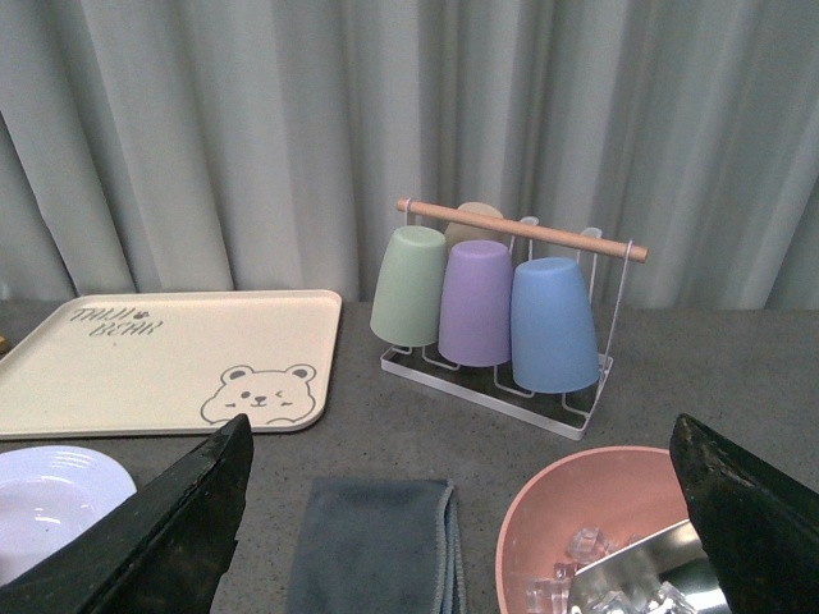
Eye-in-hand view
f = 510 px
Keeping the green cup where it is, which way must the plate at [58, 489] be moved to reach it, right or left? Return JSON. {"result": "right"}
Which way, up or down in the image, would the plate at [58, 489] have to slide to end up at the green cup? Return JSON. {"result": "up"}
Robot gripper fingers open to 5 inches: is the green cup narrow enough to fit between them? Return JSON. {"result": true}
